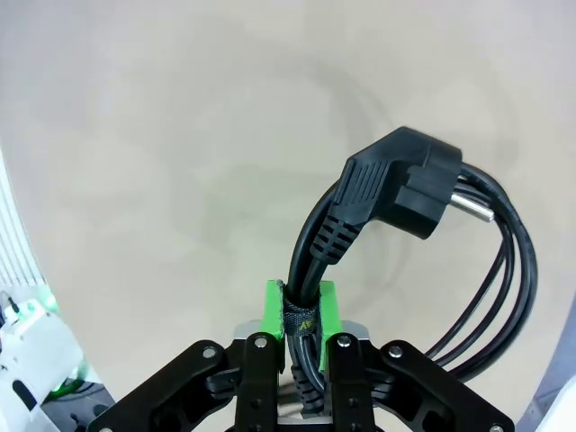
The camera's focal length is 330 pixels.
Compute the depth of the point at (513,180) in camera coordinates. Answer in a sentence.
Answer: Seen from the camera, the point at (513,180) lies at a depth of 0.224 metres.
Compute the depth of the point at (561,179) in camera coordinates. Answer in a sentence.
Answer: Seen from the camera, the point at (561,179) lies at a depth of 0.219 metres.
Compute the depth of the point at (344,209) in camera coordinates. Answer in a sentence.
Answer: Seen from the camera, the point at (344,209) lies at a depth of 0.116 metres.
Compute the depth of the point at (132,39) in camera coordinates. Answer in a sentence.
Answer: Seen from the camera, the point at (132,39) lies at a depth of 0.200 metres.
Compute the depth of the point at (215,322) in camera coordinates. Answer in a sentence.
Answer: Seen from the camera, the point at (215,322) lies at a depth of 0.289 metres.
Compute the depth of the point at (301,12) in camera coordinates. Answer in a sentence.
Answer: Seen from the camera, the point at (301,12) lies at a depth of 0.191 metres.
